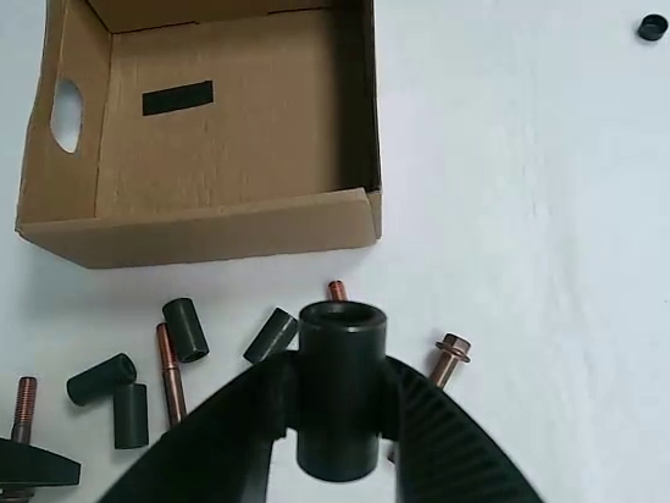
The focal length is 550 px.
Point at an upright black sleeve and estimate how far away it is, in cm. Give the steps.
Pixel: (343, 331)
Edge pixels: (299, 388), (381, 391)
Span in pixels = sqrt((381 - 299)**2 + (391 - 388)**2) = 82 px
Actual span ~ 2.0 cm
Depth = focal length * actual span / span in pixels = 550 * 2.0 / 82 = 13.4 cm
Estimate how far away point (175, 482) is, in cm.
8.9
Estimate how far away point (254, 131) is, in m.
0.348
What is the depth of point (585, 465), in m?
0.275
